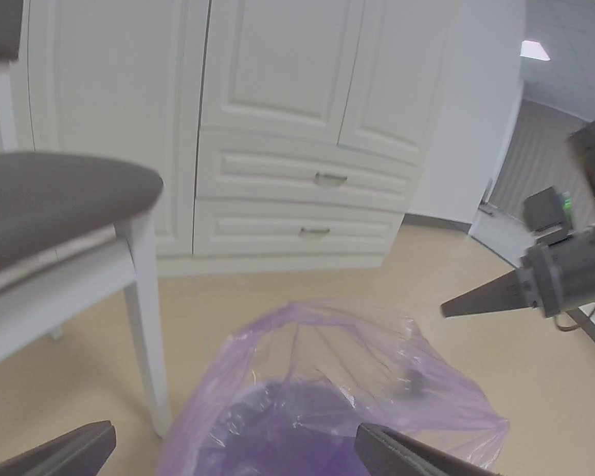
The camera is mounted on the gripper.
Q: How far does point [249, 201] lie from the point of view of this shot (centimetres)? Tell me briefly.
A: About 76.3 centimetres.
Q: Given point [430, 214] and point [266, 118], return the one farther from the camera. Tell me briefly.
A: Point [430, 214] is further away.
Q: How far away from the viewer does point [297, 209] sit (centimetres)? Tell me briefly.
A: Roughly 84.7 centimetres from the viewpoint.
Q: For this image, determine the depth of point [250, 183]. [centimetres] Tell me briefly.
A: Approximately 73.6 centimetres.
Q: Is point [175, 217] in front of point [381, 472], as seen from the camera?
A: nope
